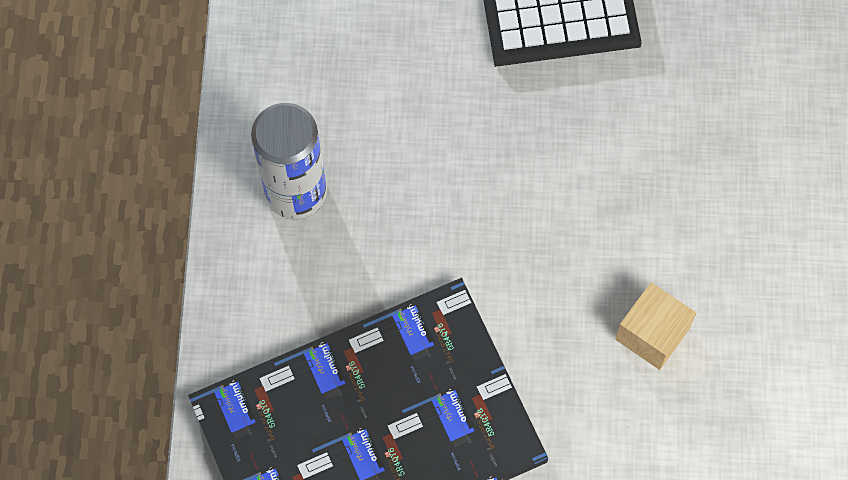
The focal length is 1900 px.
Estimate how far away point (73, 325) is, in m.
2.51
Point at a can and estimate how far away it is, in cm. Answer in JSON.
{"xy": [289, 160], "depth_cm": 149.7}
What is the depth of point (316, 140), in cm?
150.5
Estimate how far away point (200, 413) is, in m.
1.55
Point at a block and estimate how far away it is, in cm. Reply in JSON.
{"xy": [655, 325], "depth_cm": 154.0}
